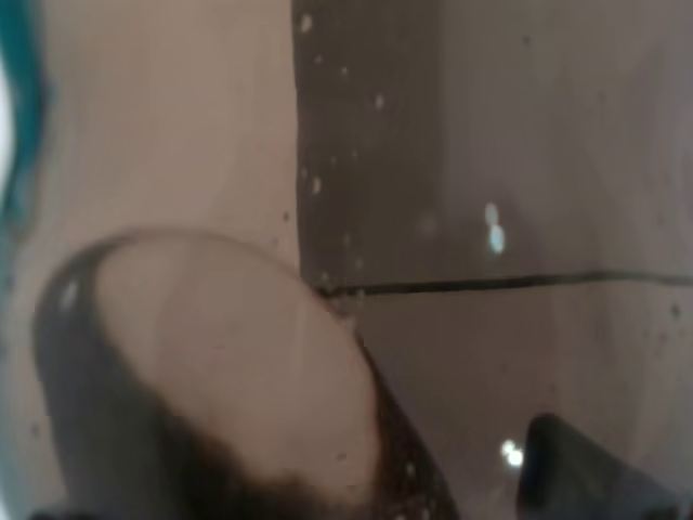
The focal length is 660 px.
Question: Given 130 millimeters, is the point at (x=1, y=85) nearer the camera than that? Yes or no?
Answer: no

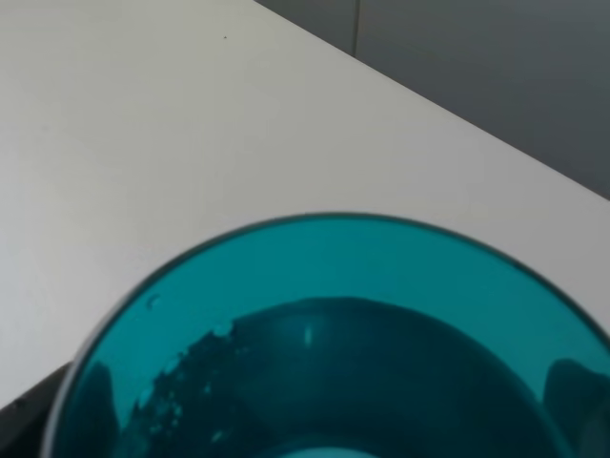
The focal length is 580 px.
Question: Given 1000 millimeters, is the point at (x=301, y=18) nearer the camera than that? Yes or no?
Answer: yes

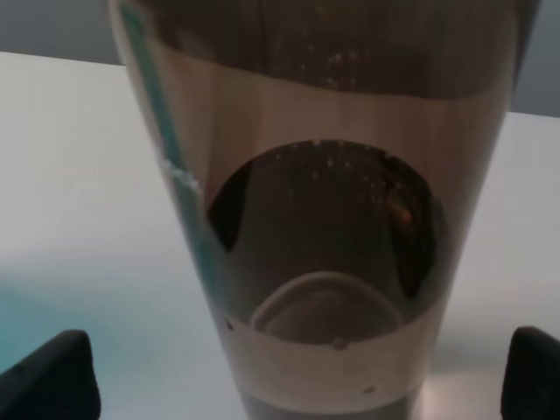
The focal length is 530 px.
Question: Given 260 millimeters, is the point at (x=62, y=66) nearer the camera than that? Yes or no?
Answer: no

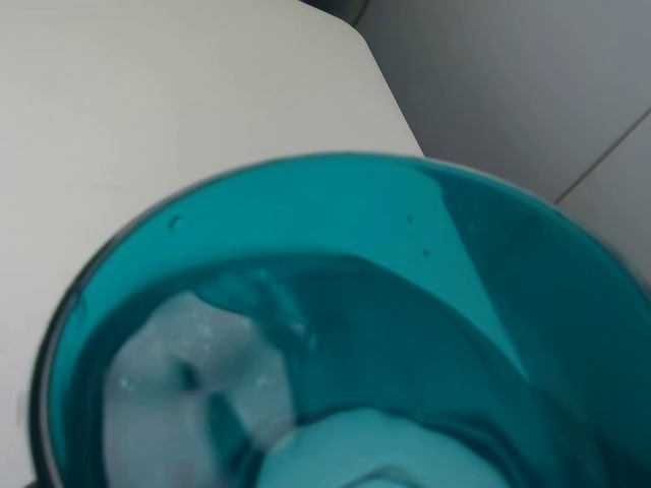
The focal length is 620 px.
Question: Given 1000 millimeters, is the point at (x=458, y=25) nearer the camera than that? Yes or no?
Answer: yes

